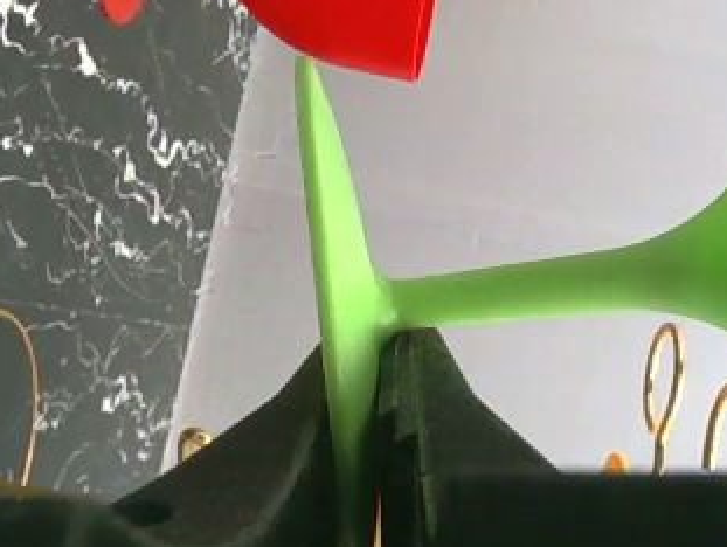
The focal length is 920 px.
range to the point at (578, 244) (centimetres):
83.7
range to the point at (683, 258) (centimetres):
13.2
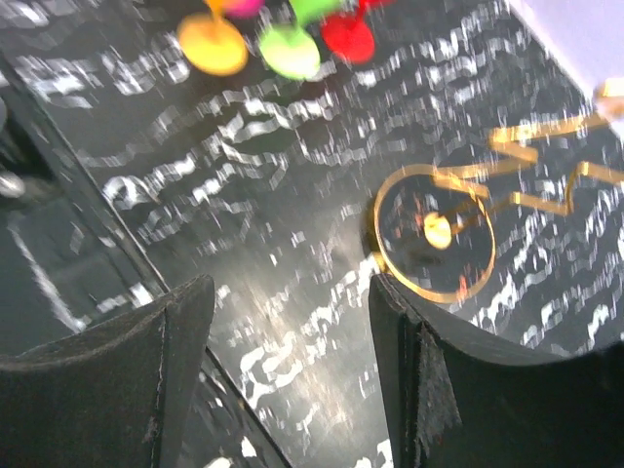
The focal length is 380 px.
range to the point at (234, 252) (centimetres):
37.4
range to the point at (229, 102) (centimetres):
42.3
